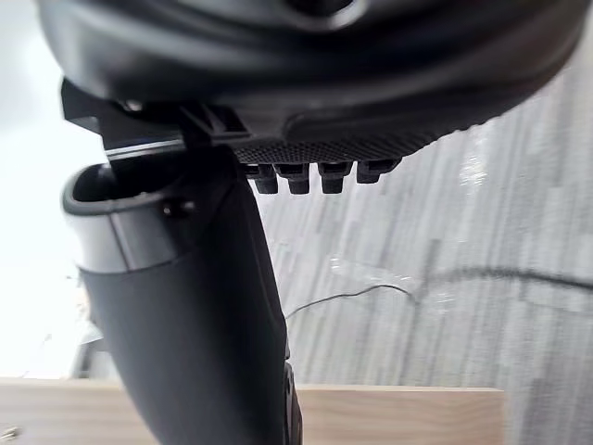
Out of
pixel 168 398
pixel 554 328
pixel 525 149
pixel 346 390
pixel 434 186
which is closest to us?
pixel 168 398

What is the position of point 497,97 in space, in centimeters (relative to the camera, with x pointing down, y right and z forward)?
(-2.3, 3.5, 5.0)

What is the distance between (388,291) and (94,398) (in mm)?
784

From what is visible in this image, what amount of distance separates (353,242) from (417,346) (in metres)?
0.416

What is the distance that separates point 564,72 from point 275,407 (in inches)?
37.22

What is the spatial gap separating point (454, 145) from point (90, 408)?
37.14 inches

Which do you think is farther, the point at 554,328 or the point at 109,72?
the point at 554,328

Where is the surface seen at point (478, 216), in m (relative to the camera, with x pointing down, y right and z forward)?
(-0.025, 0.446, 0.705)

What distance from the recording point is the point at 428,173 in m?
0.864

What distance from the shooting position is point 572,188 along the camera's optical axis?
0.568 metres

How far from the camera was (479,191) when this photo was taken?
0.723 m

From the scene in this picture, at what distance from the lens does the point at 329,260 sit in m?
1.124

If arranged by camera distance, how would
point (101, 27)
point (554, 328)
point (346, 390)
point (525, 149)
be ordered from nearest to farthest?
point (101, 27) < point (346, 390) < point (554, 328) < point (525, 149)

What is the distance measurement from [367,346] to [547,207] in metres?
0.582

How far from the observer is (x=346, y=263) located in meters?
1.035

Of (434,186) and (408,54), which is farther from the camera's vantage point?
(434,186)

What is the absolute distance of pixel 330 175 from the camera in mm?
105

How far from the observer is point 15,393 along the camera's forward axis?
168 millimetres

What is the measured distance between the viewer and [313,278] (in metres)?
1.167

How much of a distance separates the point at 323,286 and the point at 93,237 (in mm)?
1086

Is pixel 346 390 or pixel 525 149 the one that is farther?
pixel 525 149

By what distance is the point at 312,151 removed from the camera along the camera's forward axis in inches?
2.74

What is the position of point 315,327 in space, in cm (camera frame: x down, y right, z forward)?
(38.6, 5.1, 106.3)
